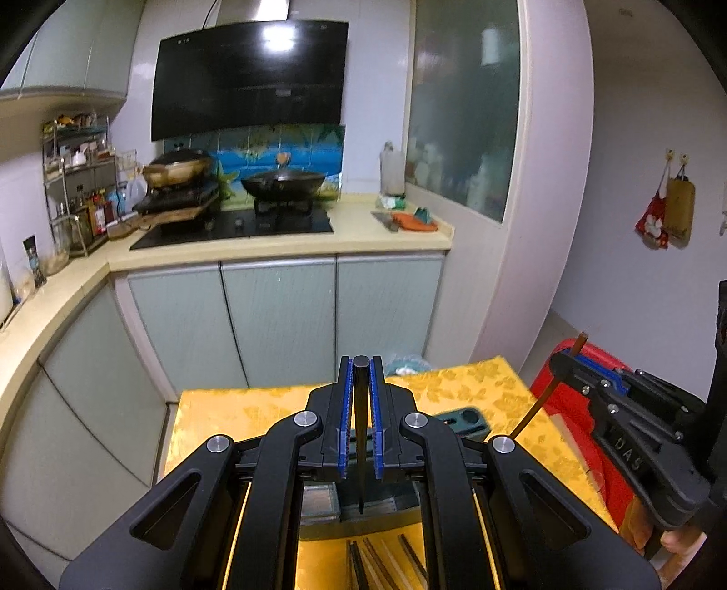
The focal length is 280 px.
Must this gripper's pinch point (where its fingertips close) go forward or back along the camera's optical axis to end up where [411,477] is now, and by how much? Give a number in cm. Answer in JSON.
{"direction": "back", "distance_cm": 6.8}

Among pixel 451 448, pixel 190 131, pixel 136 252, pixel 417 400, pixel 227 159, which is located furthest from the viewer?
pixel 227 159

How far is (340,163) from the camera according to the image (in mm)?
1211

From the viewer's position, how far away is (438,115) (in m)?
0.891

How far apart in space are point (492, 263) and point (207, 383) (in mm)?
1131

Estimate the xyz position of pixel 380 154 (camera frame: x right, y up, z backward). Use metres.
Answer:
(0.095, 0.685, -1.203)

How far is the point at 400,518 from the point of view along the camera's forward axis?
0.221 metres

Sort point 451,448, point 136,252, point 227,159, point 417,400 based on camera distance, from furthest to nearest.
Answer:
point 227,159
point 136,252
point 417,400
point 451,448

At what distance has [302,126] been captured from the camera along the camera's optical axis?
3.525 feet

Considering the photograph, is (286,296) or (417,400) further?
(286,296)

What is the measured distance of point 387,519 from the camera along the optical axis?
208 mm

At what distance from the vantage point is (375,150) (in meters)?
1.215

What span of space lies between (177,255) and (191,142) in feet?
2.222

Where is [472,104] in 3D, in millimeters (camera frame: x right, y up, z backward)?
(353, 614, -678)

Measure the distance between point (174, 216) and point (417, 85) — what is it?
3.790 ft

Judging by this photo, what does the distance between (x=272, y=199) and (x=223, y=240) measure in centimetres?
23.7

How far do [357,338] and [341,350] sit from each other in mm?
78

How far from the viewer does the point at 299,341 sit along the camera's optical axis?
982 millimetres

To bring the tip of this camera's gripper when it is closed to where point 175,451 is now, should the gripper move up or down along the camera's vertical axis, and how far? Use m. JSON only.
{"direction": "down", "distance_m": 0.204}

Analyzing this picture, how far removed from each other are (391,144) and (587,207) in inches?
59.90

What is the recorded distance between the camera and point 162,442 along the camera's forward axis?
0.867 m

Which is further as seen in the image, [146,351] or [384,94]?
[384,94]

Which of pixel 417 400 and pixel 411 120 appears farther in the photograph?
pixel 411 120

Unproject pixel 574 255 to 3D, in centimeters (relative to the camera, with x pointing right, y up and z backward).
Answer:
(161.7, 32.4, -164.5)

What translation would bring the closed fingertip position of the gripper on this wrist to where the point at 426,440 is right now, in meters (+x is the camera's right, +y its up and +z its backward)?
(0.018, -0.004, 0.062)

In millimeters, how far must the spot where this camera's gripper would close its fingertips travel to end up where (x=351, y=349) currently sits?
944

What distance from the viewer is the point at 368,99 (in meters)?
1.069
